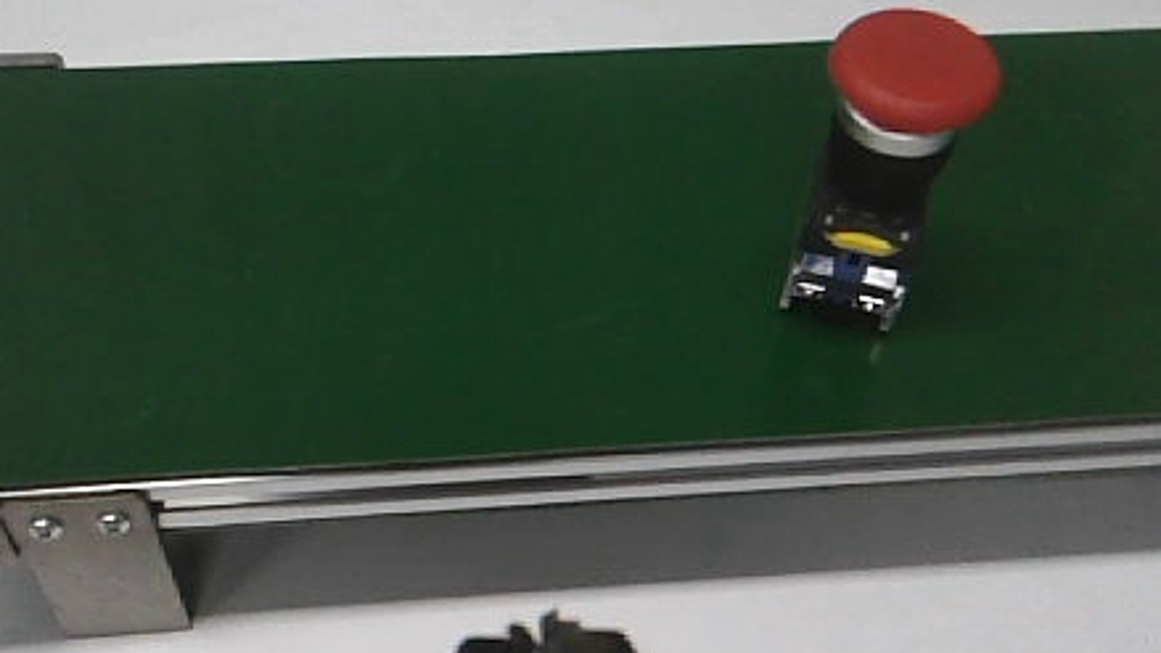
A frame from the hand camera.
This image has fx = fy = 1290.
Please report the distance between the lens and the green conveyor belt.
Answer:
34.7cm.
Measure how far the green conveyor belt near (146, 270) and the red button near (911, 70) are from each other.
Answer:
19.9cm.
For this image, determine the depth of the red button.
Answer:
29.0cm.
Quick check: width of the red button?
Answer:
3.6cm.
